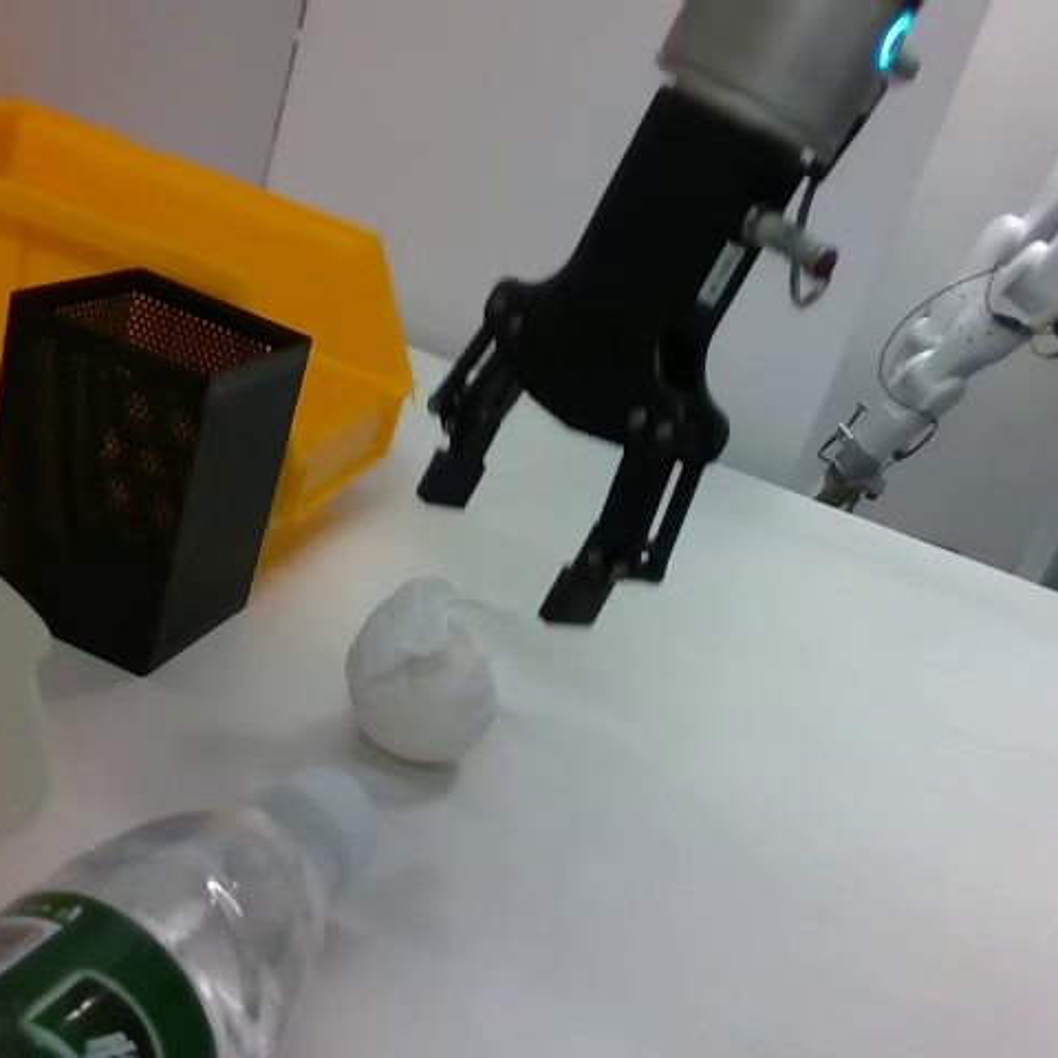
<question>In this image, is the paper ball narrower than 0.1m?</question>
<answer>Yes</answer>
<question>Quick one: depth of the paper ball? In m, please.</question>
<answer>Roughly 0.423m.</answer>
